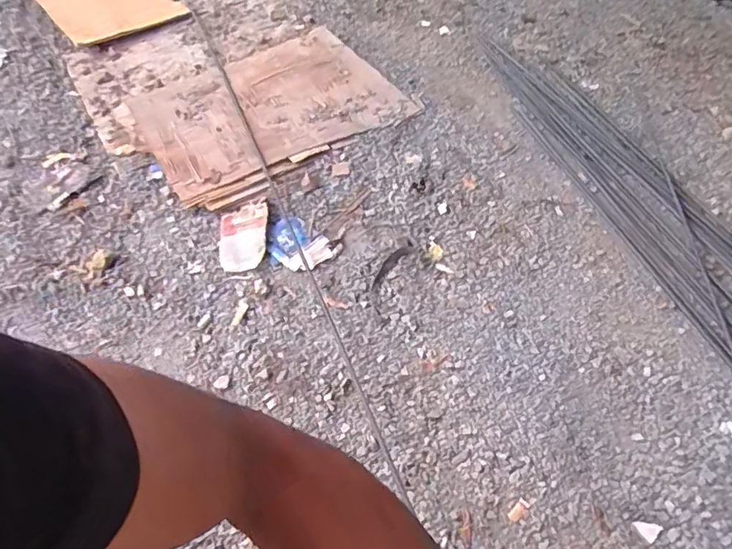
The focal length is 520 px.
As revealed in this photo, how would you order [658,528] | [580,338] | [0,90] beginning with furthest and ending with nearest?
1. [0,90]
2. [580,338]
3. [658,528]

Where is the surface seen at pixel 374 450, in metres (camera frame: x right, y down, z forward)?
(0.011, 0.207, 0.615)

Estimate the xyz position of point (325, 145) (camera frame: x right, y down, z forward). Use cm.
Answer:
(-7.1, -23.4, 94.7)

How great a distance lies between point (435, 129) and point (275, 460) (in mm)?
791

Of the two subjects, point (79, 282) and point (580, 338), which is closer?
point (580, 338)

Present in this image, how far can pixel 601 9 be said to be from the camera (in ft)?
3.977

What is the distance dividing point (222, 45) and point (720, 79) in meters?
1.082

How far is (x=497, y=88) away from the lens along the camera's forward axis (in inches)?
41.12

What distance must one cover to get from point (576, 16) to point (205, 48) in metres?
0.870

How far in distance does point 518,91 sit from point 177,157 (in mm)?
665

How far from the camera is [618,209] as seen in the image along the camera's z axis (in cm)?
82.0

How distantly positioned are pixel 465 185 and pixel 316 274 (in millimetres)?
297

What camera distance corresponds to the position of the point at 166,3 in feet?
4.523

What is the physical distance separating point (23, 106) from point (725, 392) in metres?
1.389

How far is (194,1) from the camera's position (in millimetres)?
1363

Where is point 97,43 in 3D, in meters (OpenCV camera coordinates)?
(-0.627, -0.543, 1.255)

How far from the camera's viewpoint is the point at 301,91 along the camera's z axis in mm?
1058

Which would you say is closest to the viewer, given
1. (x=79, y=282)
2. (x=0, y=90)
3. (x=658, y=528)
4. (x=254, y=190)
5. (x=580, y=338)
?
(x=658, y=528)

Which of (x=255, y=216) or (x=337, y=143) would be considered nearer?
(x=255, y=216)

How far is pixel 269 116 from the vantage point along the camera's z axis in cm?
100.5

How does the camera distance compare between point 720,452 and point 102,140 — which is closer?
point 720,452

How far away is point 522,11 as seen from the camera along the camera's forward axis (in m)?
1.229

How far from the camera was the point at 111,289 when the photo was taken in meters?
0.806
